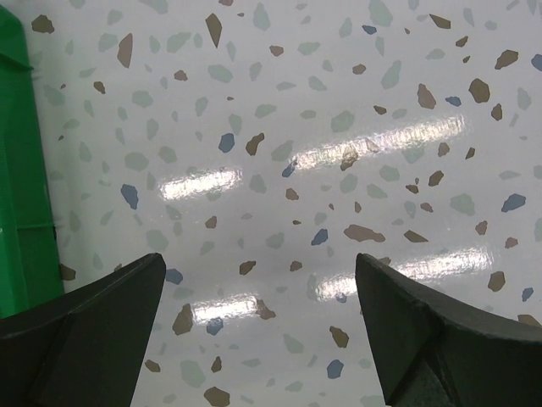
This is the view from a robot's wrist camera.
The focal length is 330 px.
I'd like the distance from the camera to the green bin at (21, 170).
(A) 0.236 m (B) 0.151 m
(A)
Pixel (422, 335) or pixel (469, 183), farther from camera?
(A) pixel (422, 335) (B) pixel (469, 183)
(B)
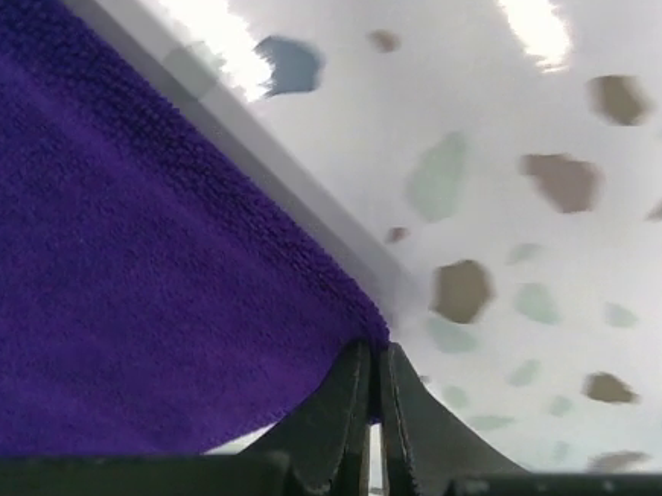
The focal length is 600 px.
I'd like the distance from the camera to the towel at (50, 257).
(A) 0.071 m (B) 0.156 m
(B)
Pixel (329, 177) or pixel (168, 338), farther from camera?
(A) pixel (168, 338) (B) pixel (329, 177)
(A)
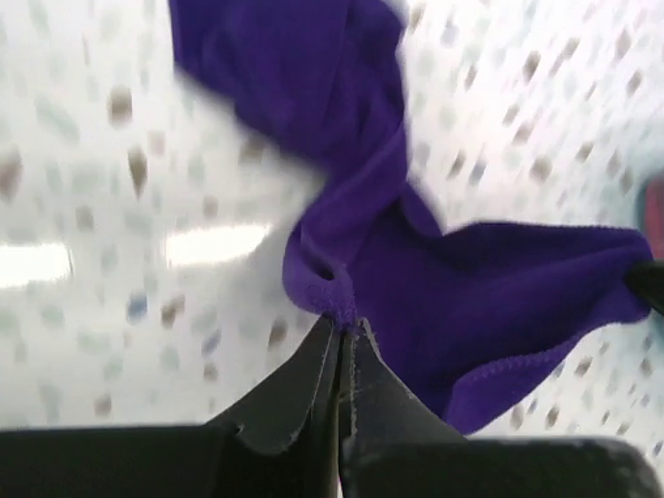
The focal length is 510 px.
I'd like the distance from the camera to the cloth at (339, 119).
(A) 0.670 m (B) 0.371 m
(B)
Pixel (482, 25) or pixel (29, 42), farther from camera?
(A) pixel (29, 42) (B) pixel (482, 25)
(B)
